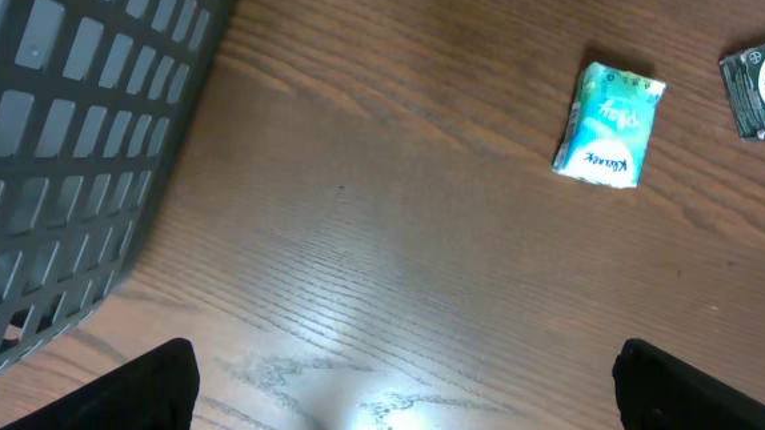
From the image, estimate how long the teal tissue pack near (613, 111) really is. Report lengths in m. 0.075
Tell me the width of the teal tissue pack near (613, 111) in the real world. Report lengths in m. 0.052
